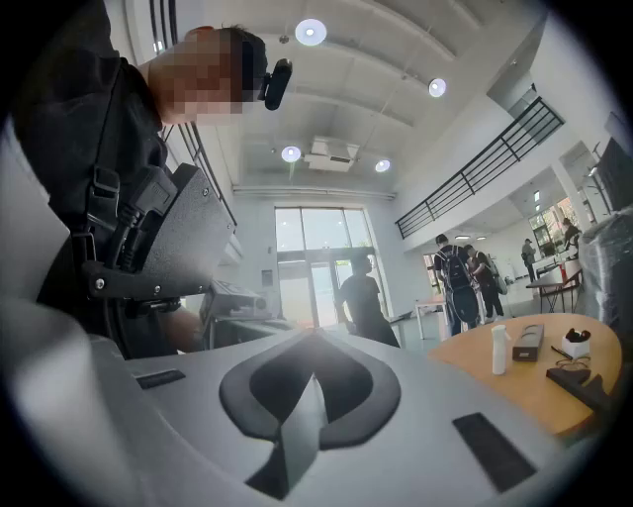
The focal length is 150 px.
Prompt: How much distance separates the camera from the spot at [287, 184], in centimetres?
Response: The depth is 620 cm.

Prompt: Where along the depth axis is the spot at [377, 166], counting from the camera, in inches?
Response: Close to 223 in.

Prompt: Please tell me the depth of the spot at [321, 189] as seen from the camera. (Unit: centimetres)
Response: Maybe 632 cm.

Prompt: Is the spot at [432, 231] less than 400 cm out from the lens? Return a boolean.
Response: False

